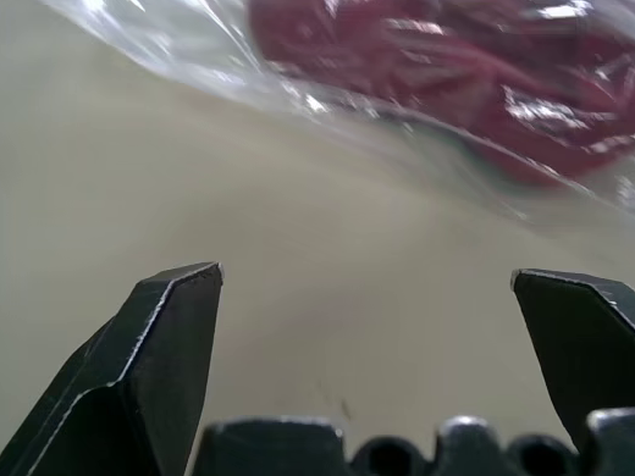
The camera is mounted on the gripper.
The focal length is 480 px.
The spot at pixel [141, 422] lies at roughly 61 mm from the camera.
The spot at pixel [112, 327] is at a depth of 68 mm.
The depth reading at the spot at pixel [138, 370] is 61 mm.
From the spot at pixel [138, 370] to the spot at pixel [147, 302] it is 14 mm.
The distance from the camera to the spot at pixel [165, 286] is 77 mm.
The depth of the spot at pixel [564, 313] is 81 mm.
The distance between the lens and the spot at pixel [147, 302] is 72 mm.
